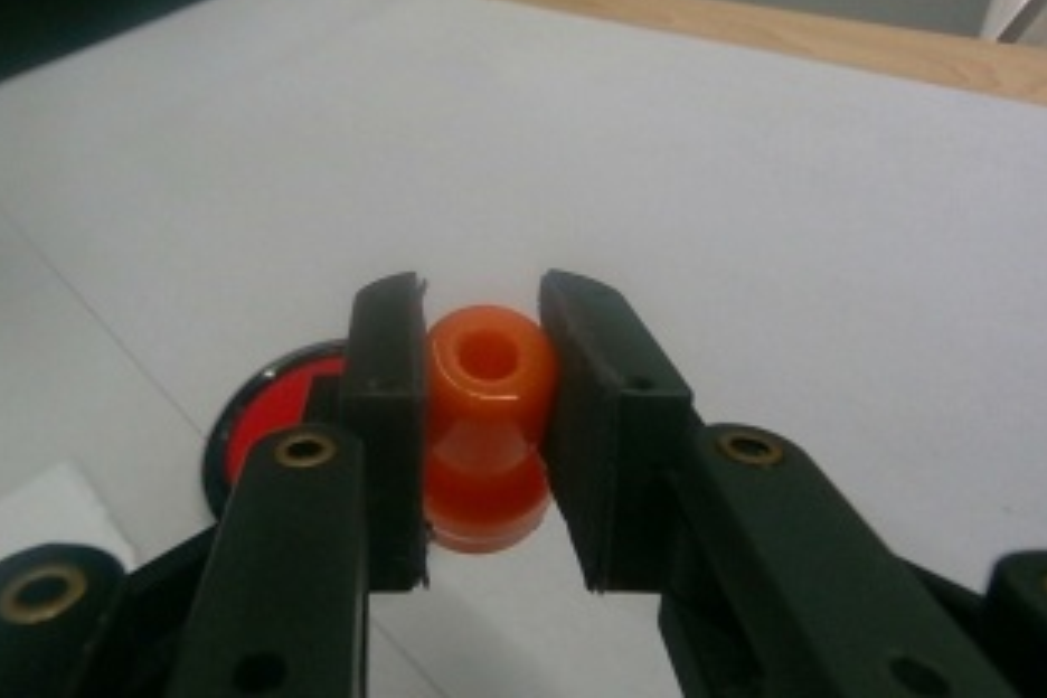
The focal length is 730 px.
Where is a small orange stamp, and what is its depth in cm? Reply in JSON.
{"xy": [481, 417], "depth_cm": 9.2}
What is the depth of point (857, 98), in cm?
29.5
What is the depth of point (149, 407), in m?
0.222
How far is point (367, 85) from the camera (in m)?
0.373
